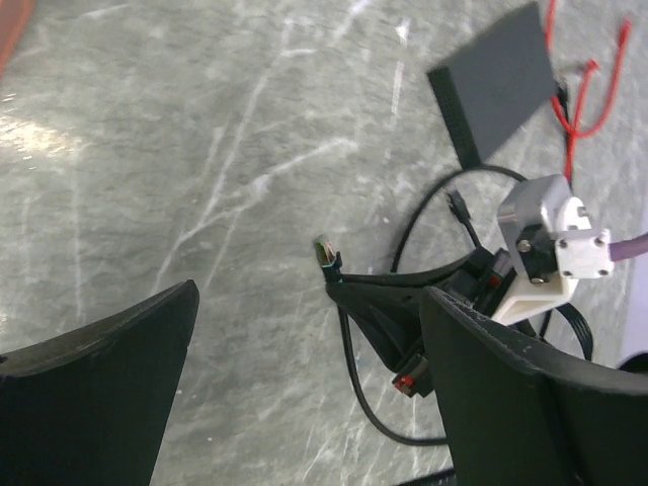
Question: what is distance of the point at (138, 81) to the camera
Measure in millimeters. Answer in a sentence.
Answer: Along the camera's viewing axis, the point at (138, 81) is 229mm out.

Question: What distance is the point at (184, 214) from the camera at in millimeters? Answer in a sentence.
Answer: From the viewpoint of this photo, the point at (184, 214) is 251mm away.

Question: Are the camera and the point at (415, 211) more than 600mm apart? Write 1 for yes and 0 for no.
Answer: 0

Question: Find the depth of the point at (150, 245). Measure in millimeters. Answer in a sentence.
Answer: The picture puts the point at (150, 245) at a depth of 242mm.

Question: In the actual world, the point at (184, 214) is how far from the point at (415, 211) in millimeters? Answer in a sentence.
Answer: distance from the point at (184, 214) to the point at (415, 211) is roughly 206mm

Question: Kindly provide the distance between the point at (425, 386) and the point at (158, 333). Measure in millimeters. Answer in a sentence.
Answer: The real-world distance between the point at (425, 386) and the point at (158, 333) is approximately 192mm.

